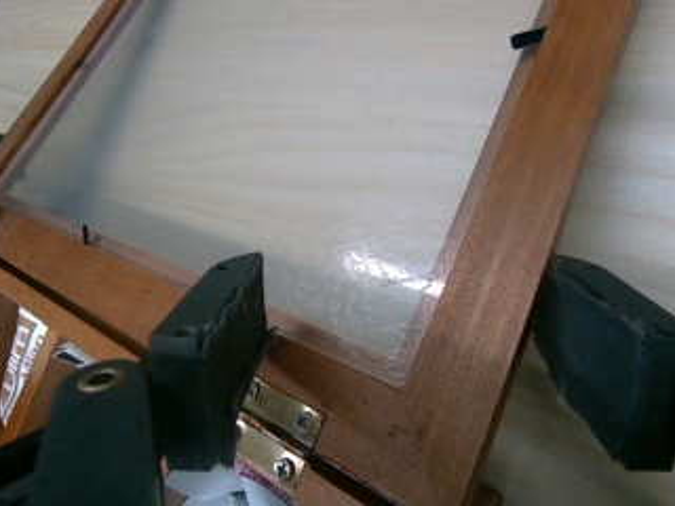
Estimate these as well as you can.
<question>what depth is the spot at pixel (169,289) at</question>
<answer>about 4.8 inches</answer>
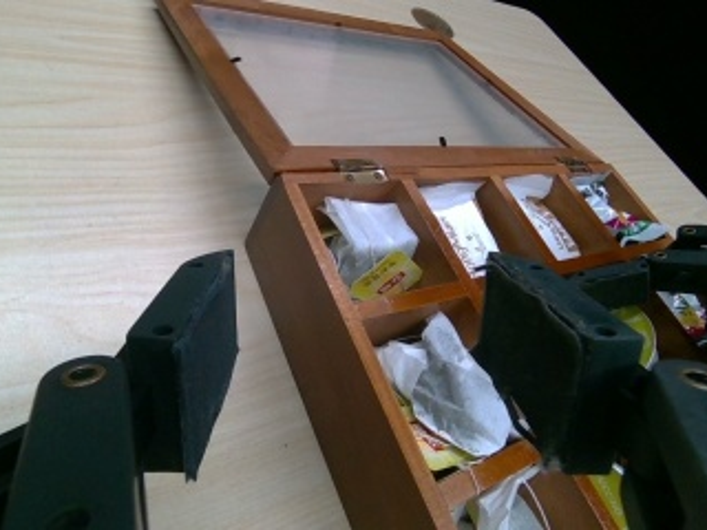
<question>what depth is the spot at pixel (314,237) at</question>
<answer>about 7.2 inches</answer>
